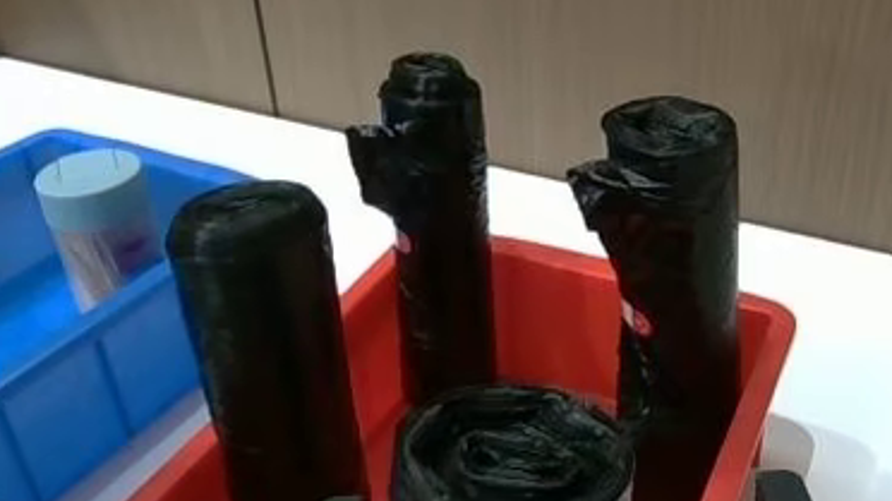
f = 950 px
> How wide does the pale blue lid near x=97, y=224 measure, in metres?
0.046 metres
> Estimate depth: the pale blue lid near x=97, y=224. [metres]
0.449 metres
